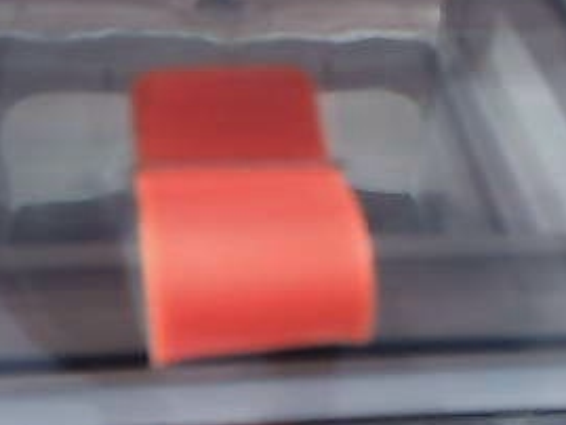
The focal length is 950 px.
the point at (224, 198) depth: 3.0 in
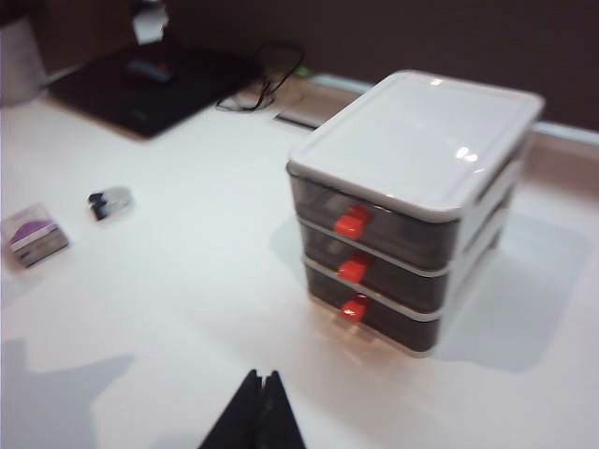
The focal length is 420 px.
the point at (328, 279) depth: 14.4 in
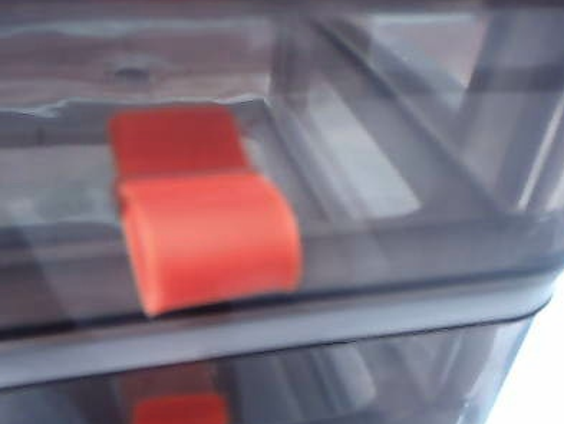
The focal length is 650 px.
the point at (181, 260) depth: 2.7 in
